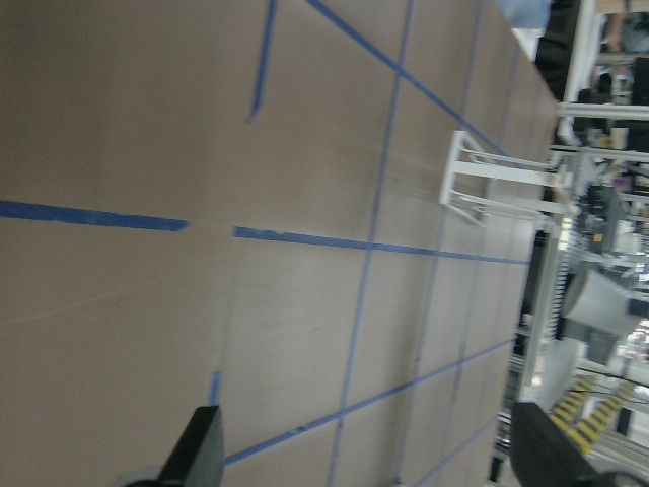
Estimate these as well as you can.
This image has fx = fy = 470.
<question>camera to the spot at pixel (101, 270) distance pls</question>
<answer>Around 342 millimetres.</answer>
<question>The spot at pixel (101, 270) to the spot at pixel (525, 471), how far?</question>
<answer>Around 307 millimetres, point to point.</answer>
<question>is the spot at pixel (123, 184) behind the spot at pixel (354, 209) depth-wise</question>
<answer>no</answer>
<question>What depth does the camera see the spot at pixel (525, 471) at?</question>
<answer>Roughly 133 millimetres.</answer>
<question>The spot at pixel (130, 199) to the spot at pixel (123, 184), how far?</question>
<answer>Around 13 millimetres.</answer>
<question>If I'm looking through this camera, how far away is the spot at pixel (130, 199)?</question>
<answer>Roughly 349 millimetres from the viewpoint.</answer>
